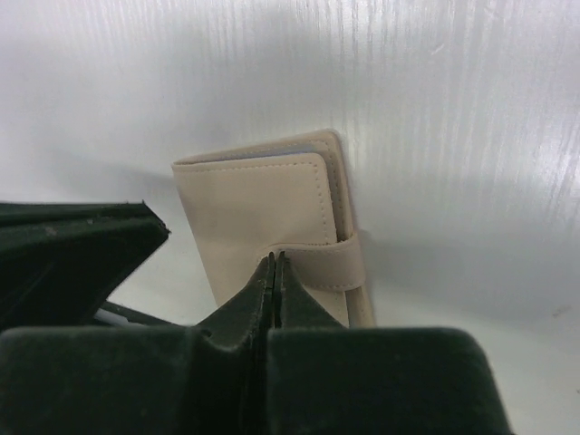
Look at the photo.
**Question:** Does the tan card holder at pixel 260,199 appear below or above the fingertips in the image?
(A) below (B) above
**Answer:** B

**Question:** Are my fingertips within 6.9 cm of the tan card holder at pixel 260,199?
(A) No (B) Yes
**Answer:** B

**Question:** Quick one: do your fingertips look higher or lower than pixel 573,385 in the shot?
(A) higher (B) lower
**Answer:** A

